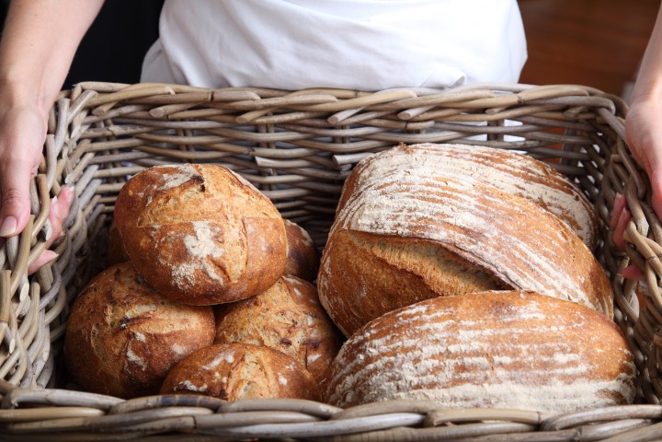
Q1. The length of the crusty bread roll at [486, 354] is what?
[a] 26.0 cm
[b] 13.4 cm
A1. a

Q2. How far back from the lens is the crusty bread roll at [486, 354]?
[a] 356.1 cm
[b] 178.0 cm
[c] 712.2 cm
[d] 89.0 cm
A2. d

